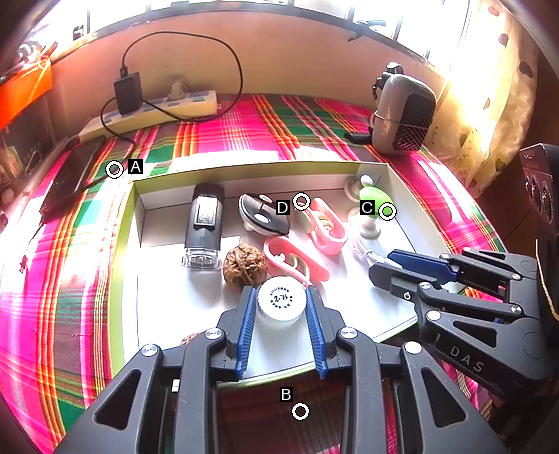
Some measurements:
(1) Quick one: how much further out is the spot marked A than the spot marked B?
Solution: 3.9 inches
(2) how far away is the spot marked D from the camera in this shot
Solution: 7.6 inches
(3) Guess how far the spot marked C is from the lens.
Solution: 6.3 inches
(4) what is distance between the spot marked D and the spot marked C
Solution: 3.0 inches
